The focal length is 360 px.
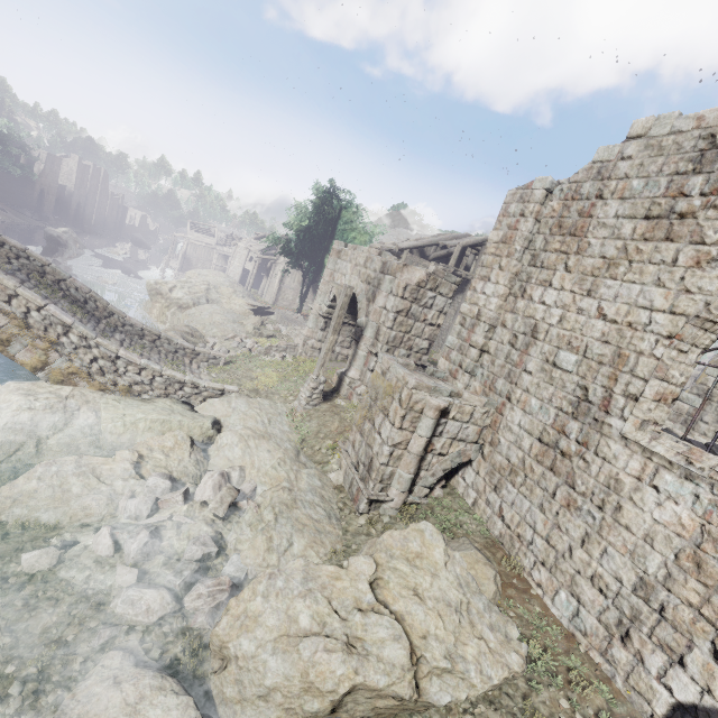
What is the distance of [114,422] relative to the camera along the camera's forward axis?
9.96 metres

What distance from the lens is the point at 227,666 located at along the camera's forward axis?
16.4 feet

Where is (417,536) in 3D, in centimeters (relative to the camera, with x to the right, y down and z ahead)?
(97, 292, 590)

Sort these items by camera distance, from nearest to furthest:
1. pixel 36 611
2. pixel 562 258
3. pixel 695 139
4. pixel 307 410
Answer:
pixel 36 611 < pixel 695 139 < pixel 562 258 < pixel 307 410

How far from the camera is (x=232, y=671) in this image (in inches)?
194

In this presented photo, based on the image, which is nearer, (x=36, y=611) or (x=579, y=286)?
(x=36, y=611)

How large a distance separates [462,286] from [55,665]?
26810 millimetres

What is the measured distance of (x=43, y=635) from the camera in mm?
5629

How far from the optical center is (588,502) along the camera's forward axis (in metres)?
6.92

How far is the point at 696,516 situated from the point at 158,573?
9.30 metres

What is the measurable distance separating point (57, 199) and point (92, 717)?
88053mm

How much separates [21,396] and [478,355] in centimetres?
1259

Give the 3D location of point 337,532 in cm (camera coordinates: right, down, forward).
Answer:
(-51, 405, 840)

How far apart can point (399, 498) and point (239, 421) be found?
19.6ft

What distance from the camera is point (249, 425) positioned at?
1171 cm

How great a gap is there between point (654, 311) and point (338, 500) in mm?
8130

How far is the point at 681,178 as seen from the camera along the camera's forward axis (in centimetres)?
673

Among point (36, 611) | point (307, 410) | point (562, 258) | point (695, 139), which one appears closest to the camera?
point (36, 611)

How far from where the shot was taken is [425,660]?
4.78 metres

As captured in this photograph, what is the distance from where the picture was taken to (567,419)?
7.68m

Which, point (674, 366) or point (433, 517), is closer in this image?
point (674, 366)

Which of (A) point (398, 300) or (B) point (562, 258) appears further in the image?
(A) point (398, 300)

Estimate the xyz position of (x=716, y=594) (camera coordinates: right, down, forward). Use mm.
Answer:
(5159, 3394, 5184)
